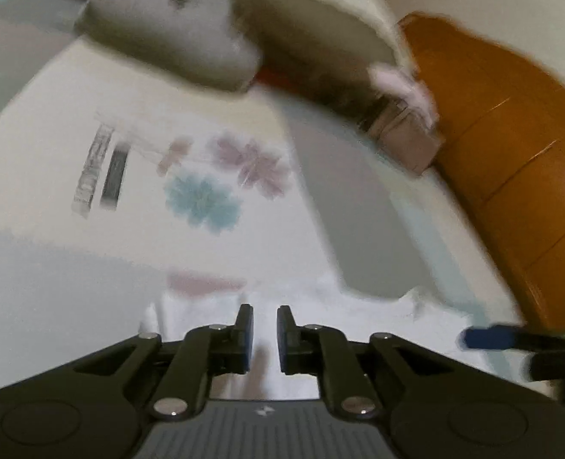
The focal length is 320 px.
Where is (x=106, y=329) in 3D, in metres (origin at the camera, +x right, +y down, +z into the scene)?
(-0.094, 0.054, 0.146)

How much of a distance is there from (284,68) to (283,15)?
5.71 inches

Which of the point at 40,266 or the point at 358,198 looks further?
the point at 358,198

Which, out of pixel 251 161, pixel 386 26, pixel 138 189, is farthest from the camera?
pixel 386 26

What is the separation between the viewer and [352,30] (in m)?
0.522

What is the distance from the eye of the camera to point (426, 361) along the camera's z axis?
0.079 m

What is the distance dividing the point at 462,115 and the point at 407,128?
0.484 metres

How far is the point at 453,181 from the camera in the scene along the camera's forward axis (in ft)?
3.123

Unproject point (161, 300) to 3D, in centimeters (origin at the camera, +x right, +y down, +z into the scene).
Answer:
(-7.2, 4.3, 17.7)

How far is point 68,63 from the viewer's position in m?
0.273

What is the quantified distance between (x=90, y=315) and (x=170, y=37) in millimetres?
369

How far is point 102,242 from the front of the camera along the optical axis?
0.179 m

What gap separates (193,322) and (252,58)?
43.3cm

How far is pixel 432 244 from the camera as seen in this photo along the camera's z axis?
52.6 cm

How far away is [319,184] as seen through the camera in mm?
409

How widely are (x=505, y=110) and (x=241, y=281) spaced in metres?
1.139

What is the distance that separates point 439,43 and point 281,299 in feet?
4.949

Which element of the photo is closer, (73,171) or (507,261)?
(73,171)

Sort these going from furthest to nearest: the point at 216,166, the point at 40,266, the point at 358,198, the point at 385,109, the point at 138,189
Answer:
the point at 385,109, the point at 358,198, the point at 216,166, the point at 138,189, the point at 40,266

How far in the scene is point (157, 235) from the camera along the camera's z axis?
212 mm

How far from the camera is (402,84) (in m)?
0.824

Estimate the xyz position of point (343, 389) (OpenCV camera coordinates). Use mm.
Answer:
(15, 37, 66)

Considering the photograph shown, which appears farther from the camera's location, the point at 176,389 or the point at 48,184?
the point at 48,184
